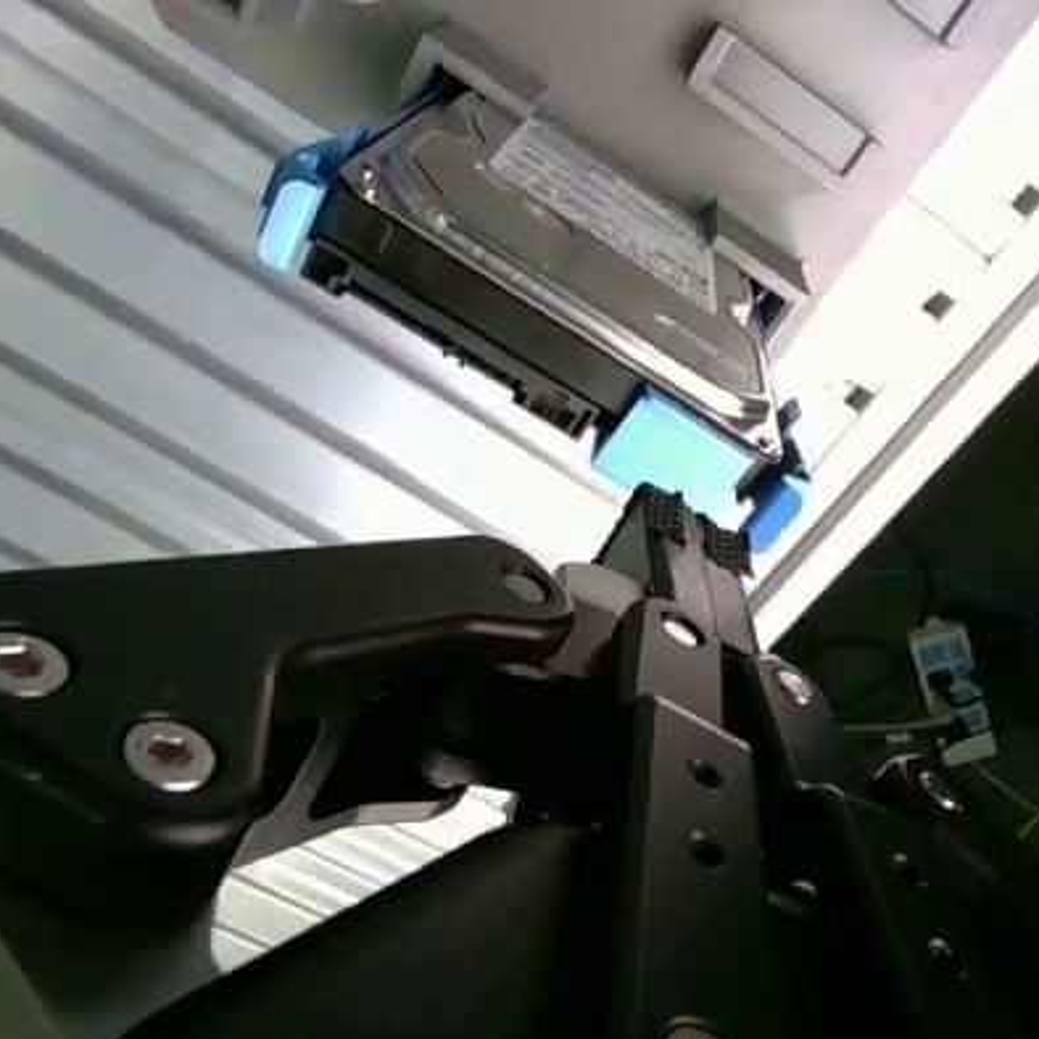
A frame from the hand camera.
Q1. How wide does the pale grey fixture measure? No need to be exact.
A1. 18 millimeters

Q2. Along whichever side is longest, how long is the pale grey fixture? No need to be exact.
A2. 55 millimeters

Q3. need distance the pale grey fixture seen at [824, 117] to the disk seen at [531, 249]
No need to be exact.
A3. 142 millimeters

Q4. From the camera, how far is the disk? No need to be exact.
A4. 205 millimeters

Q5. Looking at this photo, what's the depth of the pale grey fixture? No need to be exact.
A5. 299 millimeters

